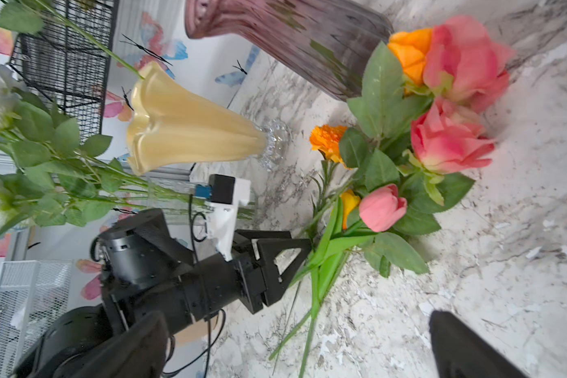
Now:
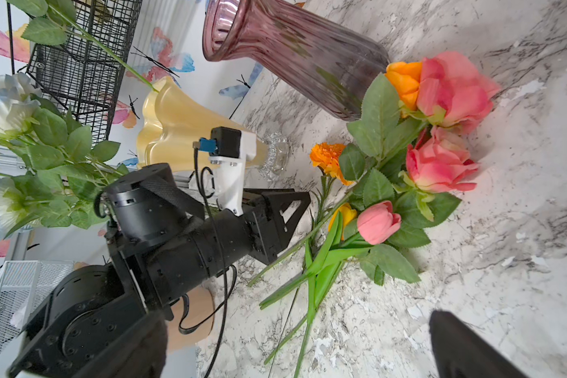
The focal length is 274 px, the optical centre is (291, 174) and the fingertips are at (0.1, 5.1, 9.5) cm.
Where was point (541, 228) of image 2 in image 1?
out of view
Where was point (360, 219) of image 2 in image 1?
[363, 204]
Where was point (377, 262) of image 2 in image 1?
[383, 252]
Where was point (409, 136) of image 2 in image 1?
[414, 113]
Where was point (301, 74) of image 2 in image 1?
[295, 51]
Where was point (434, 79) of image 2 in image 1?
[439, 45]
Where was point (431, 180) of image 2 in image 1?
[439, 157]
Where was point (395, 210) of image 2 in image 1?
[401, 194]
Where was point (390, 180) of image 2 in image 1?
[395, 163]
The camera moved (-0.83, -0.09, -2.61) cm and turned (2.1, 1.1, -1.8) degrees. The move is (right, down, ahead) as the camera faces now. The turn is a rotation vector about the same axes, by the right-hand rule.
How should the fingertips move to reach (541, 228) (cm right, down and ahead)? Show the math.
Match in image 1: out of view, so can't triangulate
Depth ≈ 22.1 cm
Right of the camera ≈ 20.3 cm
Down from the camera ≈ 4.0 cm
Offset = (right, down, depth) − fingertips = (20.3, 4.0, 22.1) − (0.1, 5.1, 9.5) = (20.2, -1.1, 12.6) cm
Would closing now pinch that exact spot? no
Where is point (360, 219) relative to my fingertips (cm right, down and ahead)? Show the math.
Match in image 1: (363, 204)
Lens distortion: small
Corrected for the turn = (363, 204) rotated by (-2.1, -1.1, 1.8) degrees = (357, 216)
Shift in x = 357 − 360 = -3 px, too small to triangulate
Depth ≈ 29.1 cm
Right of the camera ≈ 7.4 cm
Down from the camera ≈ 4.4 cm
Offset = (right, down, depth) − fingertips = (7.4, 4.4, 29.1) − (0.1, 5.1, 9.5) = (7.3, -0.7, 19.6) cm
Would closing now pinch that exact spot? no
